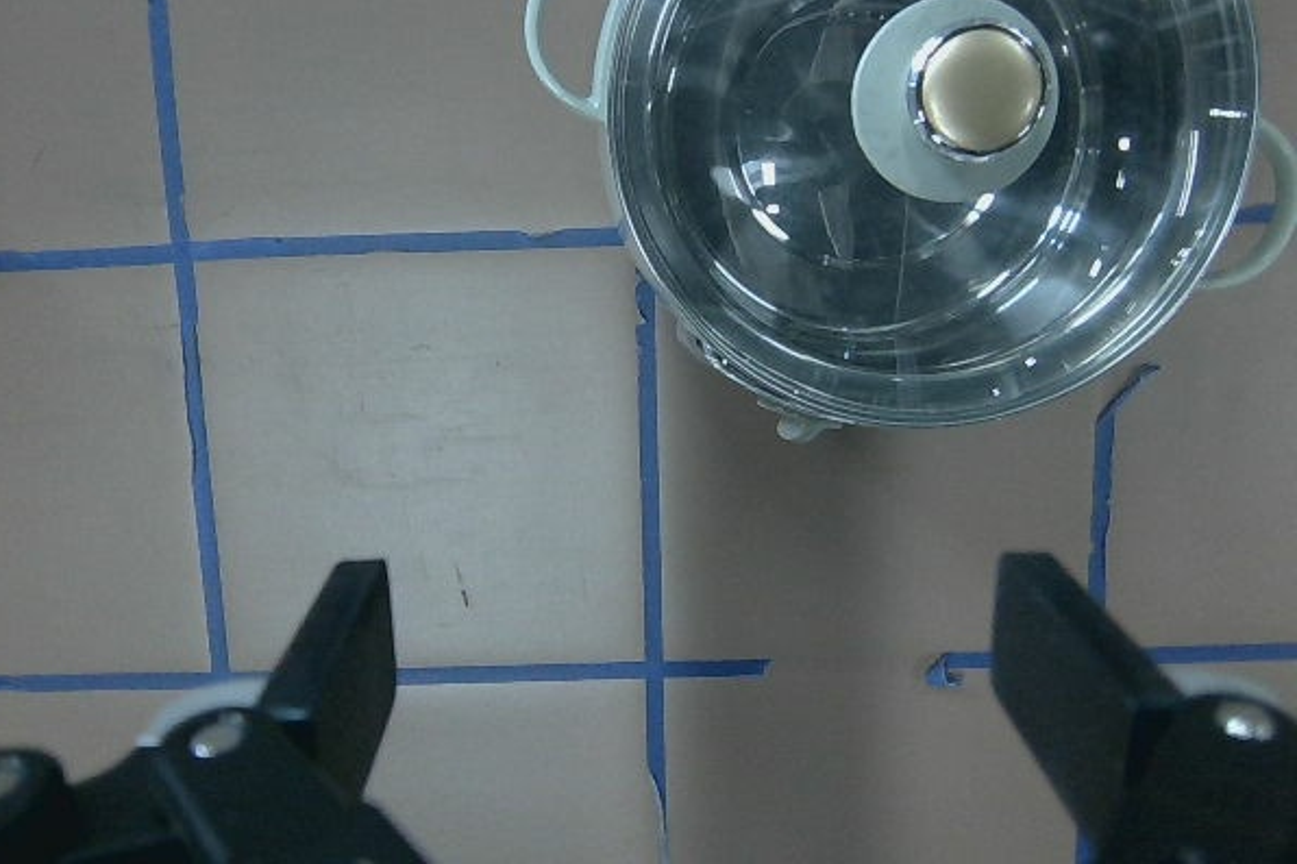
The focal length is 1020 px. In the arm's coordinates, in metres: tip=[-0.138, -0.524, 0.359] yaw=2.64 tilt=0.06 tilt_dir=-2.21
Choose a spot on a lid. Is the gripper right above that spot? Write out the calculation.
Lid: pixel (932, 107)
Going straight down, the gripper lands at: (652, 305)
Offset right in the image ≈ 0.084 m
Offset up in the image ≈ 0.084 m
Image right, in the arm's axes = (cos(yaw), sin(yaw)) = (cos(2.64), sin(2.64)) = (-0.877, 0.481)
Image up, in the arm's axes = (-sin(yaw), cos(yaw)) = (-0.481, -0.877)
Move = offset right × image right + offset up × image up = 0.084 × (-0.877, 0.481) + 0.084 × (-0.481, -0.877) = (-0.114, -0.033) m
New position = tip + move = (-0.138, -0.524) + (-0.114, -0.033) = (-0.252, -0.557) m
Length of the move = √((-0.114)² + (-0.033)²) = 0.119 m
Lined up (within 0.02 m)? 0.119 ≥ 0.02, so no
